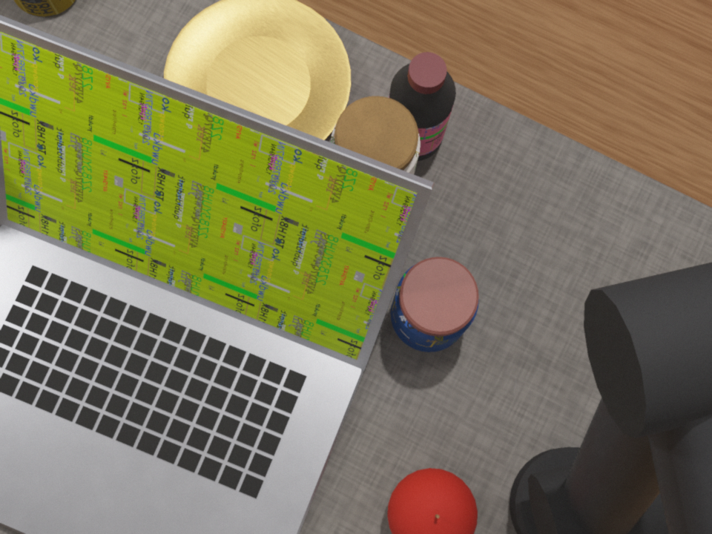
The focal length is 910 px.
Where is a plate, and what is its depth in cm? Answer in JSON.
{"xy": [265, 61], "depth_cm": 86.0}
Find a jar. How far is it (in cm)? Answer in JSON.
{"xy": [434, 304], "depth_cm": 71.8}
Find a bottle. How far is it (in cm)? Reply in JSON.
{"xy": [426, 98], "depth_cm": 73.2}
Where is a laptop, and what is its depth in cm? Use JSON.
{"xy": [176, 299], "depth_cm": 80.1}
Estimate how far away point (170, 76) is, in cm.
84.3
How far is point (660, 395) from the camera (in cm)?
41.1
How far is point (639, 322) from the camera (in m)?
0.415
